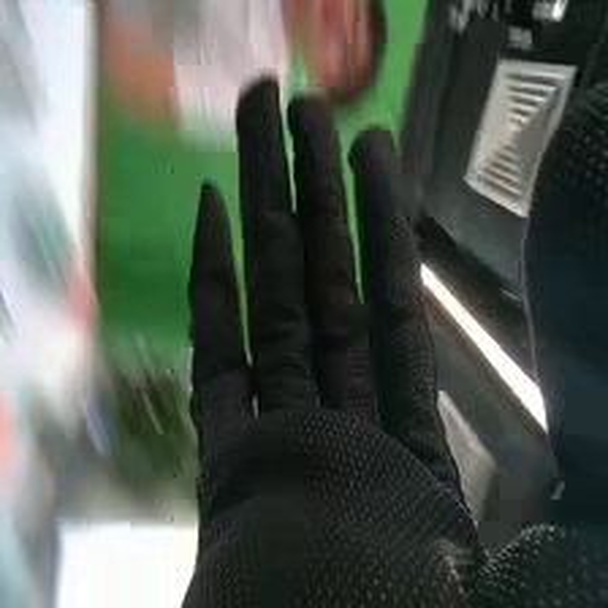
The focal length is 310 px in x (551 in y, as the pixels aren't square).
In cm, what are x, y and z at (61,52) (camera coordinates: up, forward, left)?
(13.1, 28.3, 22.9)

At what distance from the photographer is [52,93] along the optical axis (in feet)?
0.906

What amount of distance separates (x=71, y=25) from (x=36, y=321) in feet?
0.549

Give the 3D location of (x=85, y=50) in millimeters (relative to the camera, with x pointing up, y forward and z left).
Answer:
(156, 334, 244)

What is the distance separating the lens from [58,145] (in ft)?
0.978

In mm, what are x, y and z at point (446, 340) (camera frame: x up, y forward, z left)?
(-127, 1796, -819)

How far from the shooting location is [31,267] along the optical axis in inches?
10.89

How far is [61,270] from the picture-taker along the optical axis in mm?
344

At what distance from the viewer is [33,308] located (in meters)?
0.293

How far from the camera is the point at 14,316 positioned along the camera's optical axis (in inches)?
10.26

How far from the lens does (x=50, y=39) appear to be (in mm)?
262

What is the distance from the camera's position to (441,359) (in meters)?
1.820

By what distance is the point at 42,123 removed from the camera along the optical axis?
0.866 feet
